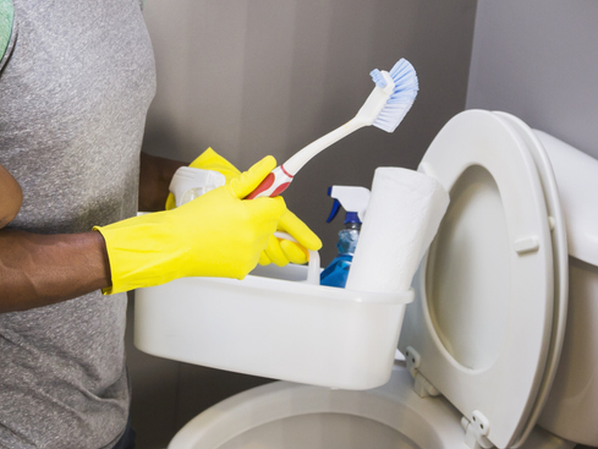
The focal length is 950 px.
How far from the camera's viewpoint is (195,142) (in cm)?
153

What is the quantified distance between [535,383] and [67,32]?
717mm

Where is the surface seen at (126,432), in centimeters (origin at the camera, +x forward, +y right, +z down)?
(137, -25, 29)

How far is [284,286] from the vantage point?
1224 millimetres

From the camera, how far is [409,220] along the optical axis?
1263mm

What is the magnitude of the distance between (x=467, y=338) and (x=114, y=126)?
612 mm

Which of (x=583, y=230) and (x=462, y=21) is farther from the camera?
(x=462, y=21)

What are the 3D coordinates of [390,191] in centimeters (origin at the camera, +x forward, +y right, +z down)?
(127, 12, -4)

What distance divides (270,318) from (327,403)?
301 millimetres

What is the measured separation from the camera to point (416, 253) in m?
1.28

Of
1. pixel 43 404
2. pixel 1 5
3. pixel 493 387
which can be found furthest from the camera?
pixel 493 387

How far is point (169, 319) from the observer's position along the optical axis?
1266 mm

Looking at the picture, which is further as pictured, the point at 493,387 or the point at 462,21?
the point at 462,21

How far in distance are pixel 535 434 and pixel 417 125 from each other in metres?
0.56

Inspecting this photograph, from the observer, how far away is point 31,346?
108cm

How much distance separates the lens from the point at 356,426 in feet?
4.99

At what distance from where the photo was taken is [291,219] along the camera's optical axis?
1.24 meters

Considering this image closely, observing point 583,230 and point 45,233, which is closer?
point 45,233

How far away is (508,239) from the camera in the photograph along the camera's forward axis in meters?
1.29

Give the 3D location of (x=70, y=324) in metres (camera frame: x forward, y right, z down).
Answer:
(1.11, -0.27, 0.12)

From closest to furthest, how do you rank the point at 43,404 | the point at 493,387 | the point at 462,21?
1. the point at 43,404
2. the point at 493,387
3. the point at 462,21

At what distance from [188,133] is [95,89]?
0.51m

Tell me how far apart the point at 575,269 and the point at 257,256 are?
1.33 feet
